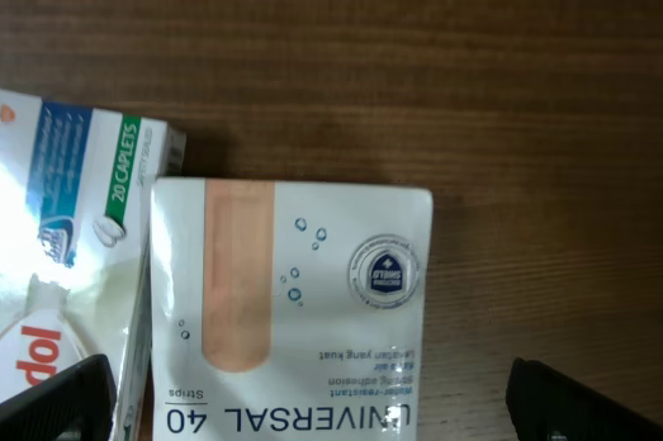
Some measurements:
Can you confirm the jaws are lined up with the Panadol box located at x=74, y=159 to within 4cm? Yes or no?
no

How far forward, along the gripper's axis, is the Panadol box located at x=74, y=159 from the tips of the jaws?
4.3cm

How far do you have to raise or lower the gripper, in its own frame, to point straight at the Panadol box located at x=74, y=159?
up: 4.0cm

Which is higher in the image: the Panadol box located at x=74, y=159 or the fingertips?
the Panadol box located at x=74, y=159

